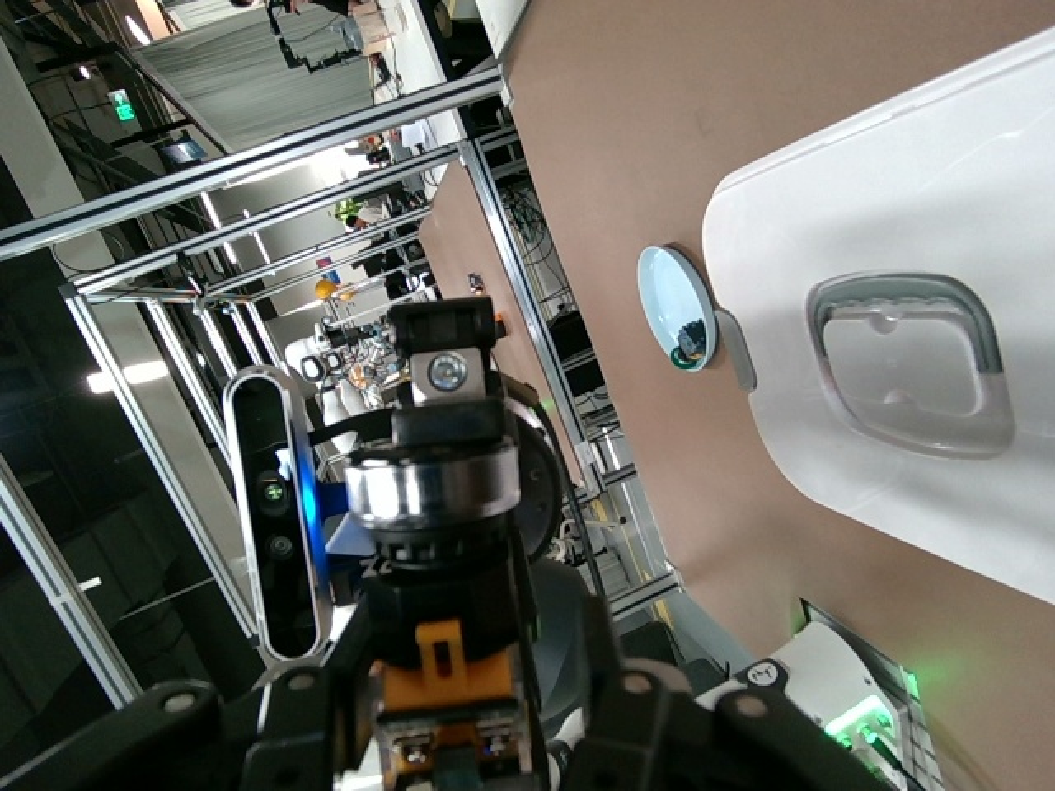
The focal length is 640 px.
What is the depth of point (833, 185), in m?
0.316
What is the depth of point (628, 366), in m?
1.240
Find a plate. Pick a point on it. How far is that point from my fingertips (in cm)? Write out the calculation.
Where the fingertips would meet: pixel (489, 630), depth ≈ 16.4 cm
Plate: pixel (676, 297), depth ≈ 89.3 cm
Forward = object depth - fingertip depth = 89.3 - 16.4 = 72.9 cm
Right of the fingertips ≈ 21.4 cm
Down from the fingertips ≈ -20.1 cm
Total distance = √(forward² + right² + down²) = √(72.9² + 21.4² + (-20.1)²) = 78.6 cm
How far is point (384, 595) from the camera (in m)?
0.134
